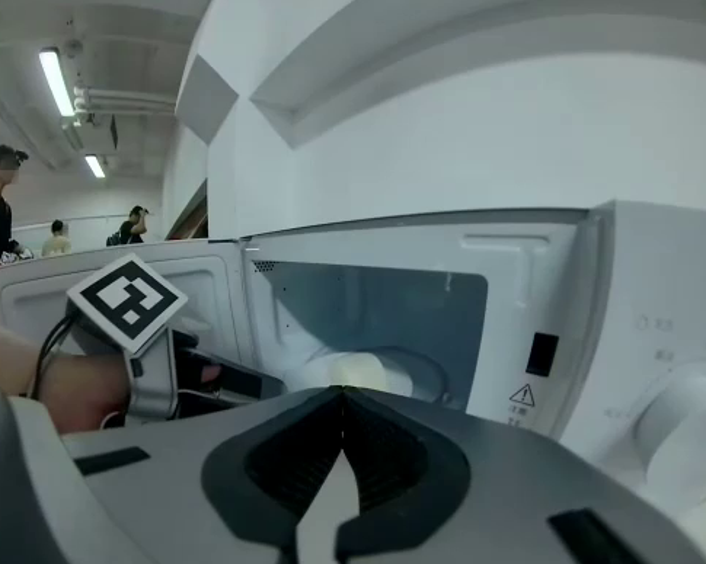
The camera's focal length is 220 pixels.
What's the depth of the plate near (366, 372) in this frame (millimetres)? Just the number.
256
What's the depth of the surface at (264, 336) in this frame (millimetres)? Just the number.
309
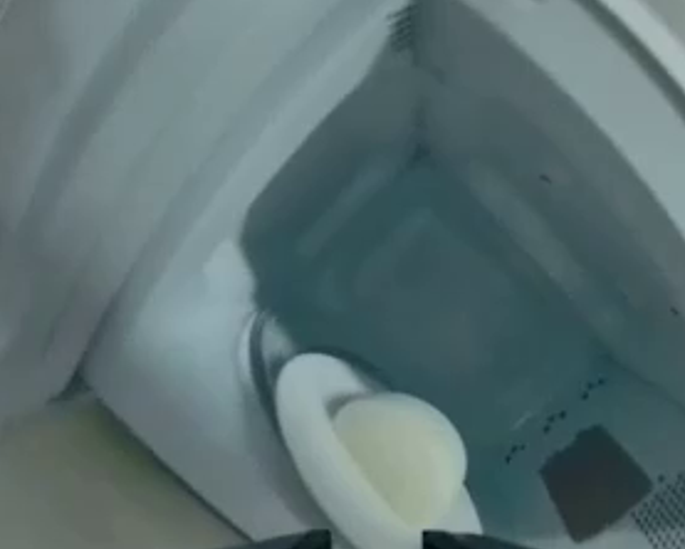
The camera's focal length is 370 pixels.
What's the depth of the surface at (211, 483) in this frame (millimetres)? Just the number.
141
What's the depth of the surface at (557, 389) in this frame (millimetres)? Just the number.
331
